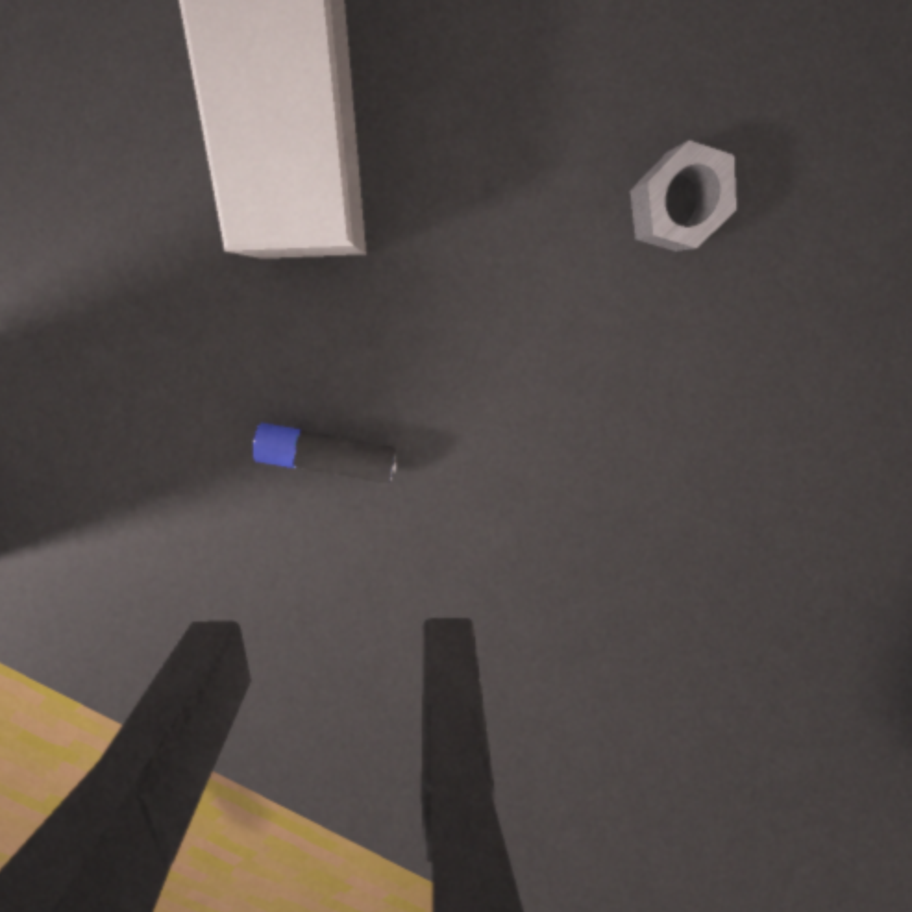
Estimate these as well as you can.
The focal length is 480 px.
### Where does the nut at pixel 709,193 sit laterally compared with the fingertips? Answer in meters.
Should be 0.106 m to the right.

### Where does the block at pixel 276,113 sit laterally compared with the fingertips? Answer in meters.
Should be 0.019 m to the left.

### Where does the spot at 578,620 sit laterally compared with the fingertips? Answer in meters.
Should be 0.085 m to the right.

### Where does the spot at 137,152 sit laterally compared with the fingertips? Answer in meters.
Should be 0.072 m to the left.

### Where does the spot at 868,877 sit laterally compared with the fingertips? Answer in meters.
Should be 0.288 m to the right.

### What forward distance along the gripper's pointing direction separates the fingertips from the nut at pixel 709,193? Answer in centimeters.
About 10.5 cm.

